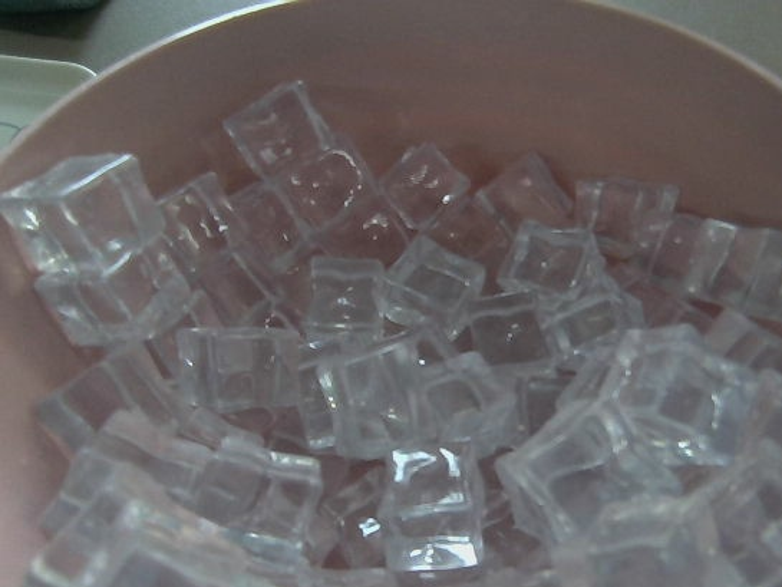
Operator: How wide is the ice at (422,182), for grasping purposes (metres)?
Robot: 0.025 metres
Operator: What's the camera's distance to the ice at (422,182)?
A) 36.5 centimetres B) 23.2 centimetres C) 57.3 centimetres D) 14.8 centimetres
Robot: B
